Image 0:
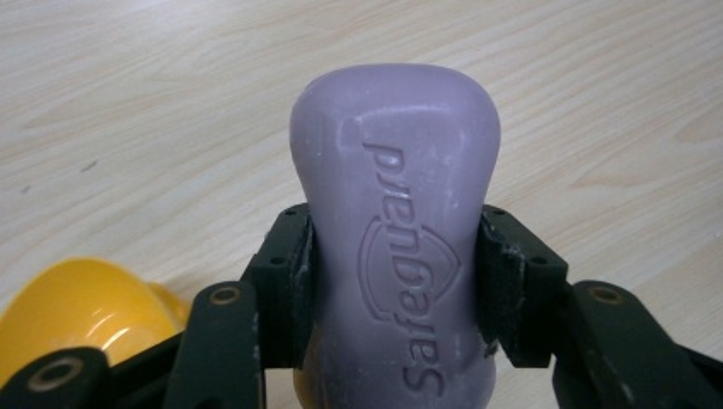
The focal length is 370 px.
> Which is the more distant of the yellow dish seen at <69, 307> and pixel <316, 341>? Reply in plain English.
I think the yellow dish seen at <69, 307>.
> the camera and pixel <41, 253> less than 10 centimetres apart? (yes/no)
no
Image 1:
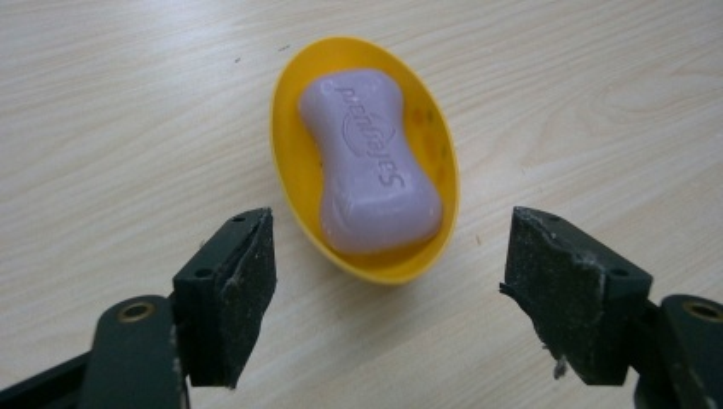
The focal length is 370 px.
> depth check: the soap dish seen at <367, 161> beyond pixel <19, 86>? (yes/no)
no
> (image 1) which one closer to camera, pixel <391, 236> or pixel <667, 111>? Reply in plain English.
Pixel <391, 236> sits closer.
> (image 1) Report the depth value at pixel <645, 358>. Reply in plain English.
Roughly 6.6 centimetres.
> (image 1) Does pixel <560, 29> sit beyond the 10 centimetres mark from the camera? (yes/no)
yes
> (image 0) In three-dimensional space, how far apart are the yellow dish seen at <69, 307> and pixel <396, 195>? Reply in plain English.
~15.7 centimetres
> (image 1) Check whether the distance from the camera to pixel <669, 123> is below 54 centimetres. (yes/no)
yes
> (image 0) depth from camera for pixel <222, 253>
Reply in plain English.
Around 20.2 centimetres.
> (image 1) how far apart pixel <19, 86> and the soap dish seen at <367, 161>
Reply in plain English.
About 22.9 centimetres, straight-line.
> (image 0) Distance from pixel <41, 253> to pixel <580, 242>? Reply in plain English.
That's roughly 30.4 centimetres.
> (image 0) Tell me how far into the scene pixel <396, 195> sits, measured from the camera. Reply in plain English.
The depth is 8.2 centimetres.
